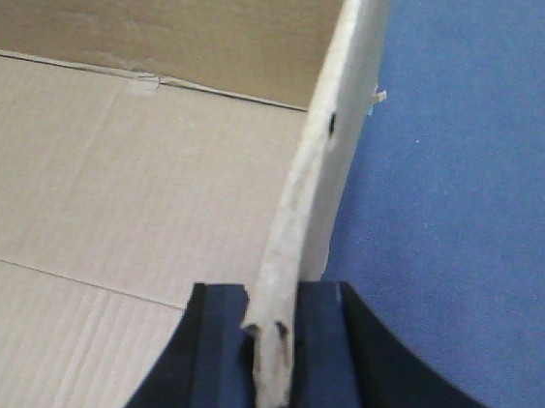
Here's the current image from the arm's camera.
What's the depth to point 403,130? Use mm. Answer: 481 mm
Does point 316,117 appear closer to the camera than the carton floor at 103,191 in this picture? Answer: Yes
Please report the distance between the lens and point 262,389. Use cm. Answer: 8.4 cm
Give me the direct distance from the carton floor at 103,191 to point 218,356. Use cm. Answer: 24.5 cm
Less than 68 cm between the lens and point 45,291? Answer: Yes
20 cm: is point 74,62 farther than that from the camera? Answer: Yes
